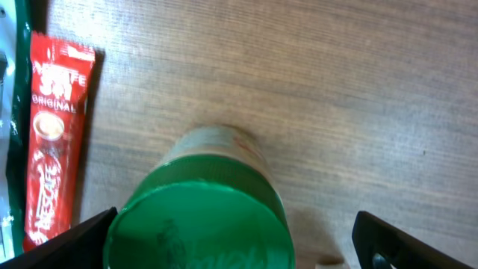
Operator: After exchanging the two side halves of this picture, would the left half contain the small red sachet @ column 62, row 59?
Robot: no
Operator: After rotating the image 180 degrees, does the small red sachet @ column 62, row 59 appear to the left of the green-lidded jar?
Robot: no
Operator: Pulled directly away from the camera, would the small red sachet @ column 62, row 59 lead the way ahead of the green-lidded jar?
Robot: yes
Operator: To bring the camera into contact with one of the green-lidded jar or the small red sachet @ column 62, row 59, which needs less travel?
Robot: the green-lidded jar
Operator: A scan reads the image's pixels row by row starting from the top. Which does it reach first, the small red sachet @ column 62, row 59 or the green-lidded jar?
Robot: the small red sachet
